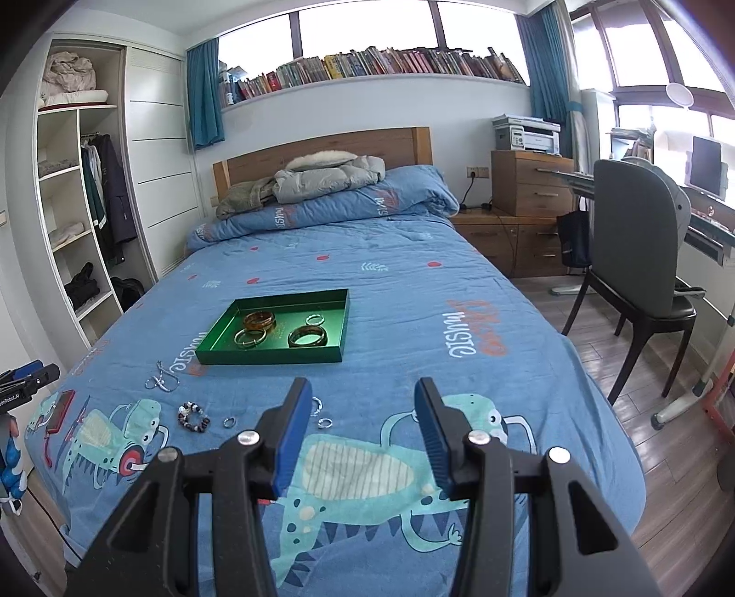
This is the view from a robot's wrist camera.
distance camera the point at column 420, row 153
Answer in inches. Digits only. 64.3
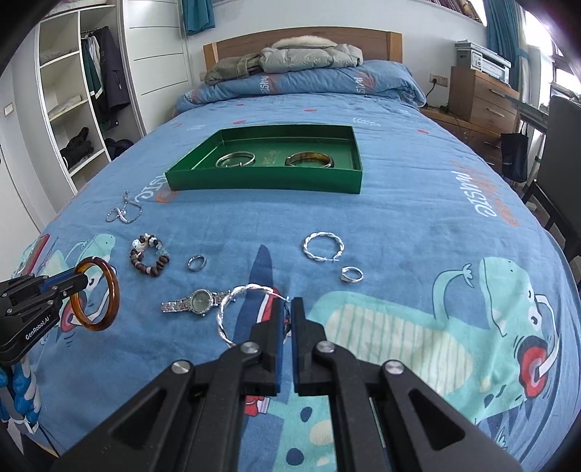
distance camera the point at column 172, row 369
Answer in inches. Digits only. 2.4
